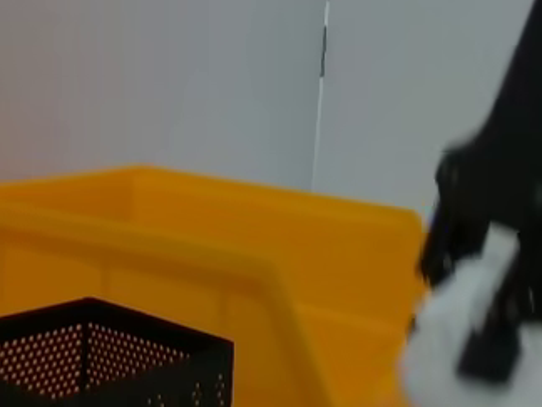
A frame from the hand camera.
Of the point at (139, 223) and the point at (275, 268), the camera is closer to the point at (275, 268).
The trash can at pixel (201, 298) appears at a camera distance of 42.3cm.
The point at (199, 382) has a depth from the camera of 31.4cm.
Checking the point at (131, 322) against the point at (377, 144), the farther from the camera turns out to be the point at (377, 144).
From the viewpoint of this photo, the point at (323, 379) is 39.7cm away.
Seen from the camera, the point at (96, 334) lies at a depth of 36.8cm.
